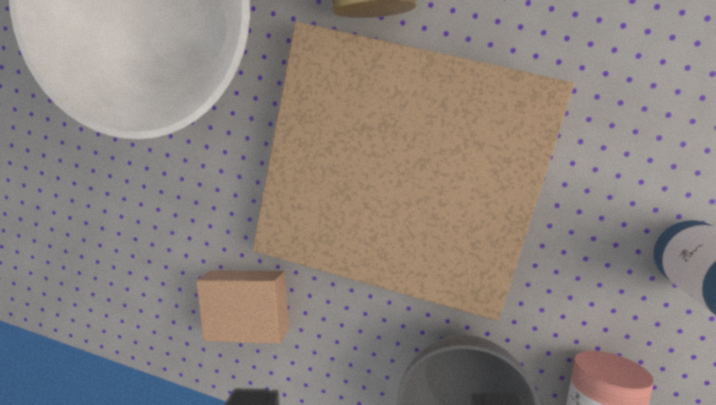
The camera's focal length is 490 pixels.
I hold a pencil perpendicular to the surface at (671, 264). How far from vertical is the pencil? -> 90°
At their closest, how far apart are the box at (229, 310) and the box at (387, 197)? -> 1.7 cm
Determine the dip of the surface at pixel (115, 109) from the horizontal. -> 62°
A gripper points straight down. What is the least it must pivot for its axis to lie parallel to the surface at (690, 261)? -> 0°
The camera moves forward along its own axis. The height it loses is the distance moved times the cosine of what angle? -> 15°
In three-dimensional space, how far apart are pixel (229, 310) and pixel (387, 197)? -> 14.9 cm
